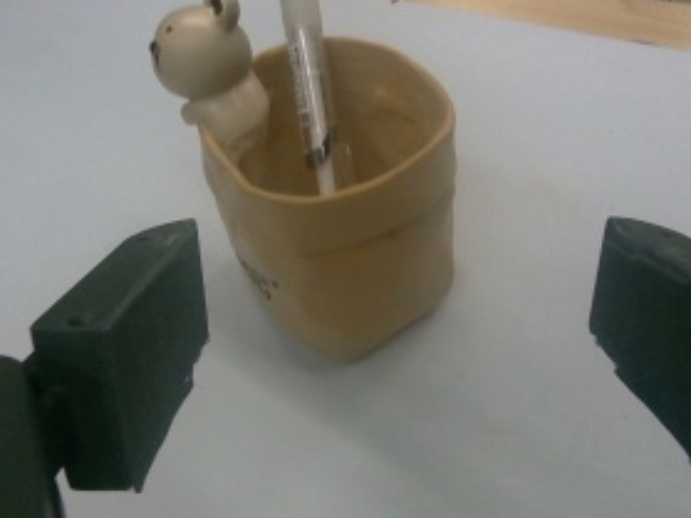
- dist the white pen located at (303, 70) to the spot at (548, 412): 12.8 cm
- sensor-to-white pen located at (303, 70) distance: 16.2 cm
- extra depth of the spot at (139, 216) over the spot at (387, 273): 9.2 cm
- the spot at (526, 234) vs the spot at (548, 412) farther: the spot at (526, 234)
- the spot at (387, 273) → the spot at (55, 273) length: 15.2 cm
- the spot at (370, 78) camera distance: 17.2 cm
